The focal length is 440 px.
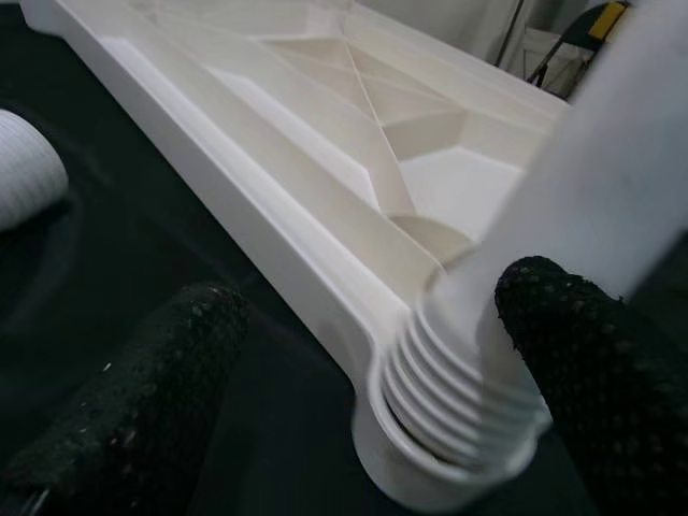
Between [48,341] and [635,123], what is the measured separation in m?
0.205

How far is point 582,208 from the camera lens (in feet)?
0.307

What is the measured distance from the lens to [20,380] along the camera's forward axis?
15.9 cm

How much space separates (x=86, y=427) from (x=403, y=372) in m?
0.082

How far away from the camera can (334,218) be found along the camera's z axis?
201mm

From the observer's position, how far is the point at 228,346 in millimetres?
89

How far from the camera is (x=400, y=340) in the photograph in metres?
0.124

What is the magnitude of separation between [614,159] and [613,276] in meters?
0.025

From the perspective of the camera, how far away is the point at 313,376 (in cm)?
18.5

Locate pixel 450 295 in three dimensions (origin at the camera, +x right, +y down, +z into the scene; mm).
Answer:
(27, 9, 113)

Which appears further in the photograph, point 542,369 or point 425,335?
point 425,335

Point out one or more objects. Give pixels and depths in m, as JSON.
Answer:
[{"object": "ribbed socket collar", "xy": [453, 398], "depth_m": 0.113}]

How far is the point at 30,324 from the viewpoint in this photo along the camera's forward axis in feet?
0.577

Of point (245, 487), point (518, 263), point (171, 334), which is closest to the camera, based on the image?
point (171, 334)

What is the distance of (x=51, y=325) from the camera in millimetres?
178

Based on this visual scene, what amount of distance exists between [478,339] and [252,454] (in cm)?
9.7

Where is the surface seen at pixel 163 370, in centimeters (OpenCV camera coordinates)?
(-2.7, 1.7, 6.5)

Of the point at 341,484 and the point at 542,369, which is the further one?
the point at 341,484
